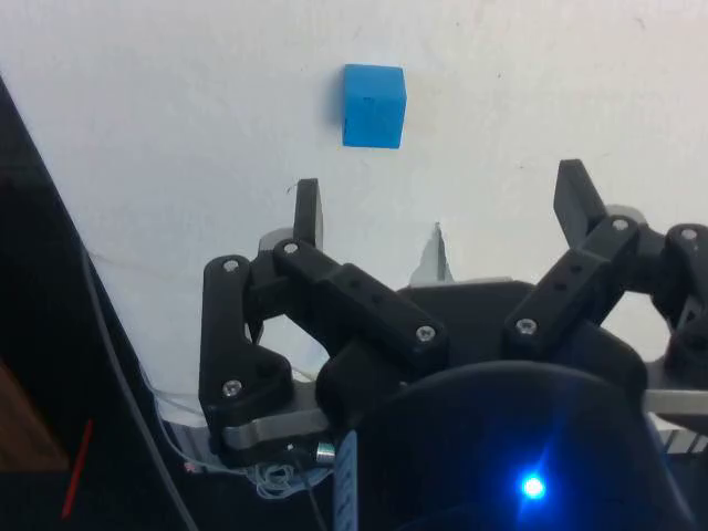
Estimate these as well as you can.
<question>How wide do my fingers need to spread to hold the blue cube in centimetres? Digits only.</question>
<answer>5.1</answer>
